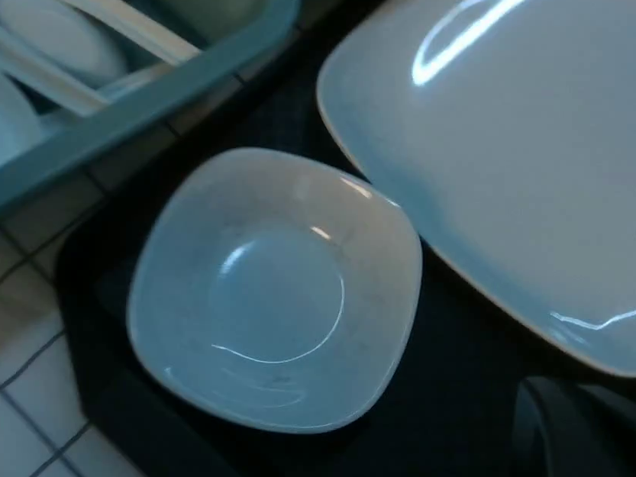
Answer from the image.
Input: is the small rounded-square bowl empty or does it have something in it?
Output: The bowl is empty.
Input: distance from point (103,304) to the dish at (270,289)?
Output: 7.7 cm
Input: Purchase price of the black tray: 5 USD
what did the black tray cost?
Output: The black tray cost 5 USD.
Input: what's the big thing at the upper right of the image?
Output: It's a large pale plate with rounded corners.
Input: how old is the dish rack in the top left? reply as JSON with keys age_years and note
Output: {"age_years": null, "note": "can't tell the rack's age from a photo"}
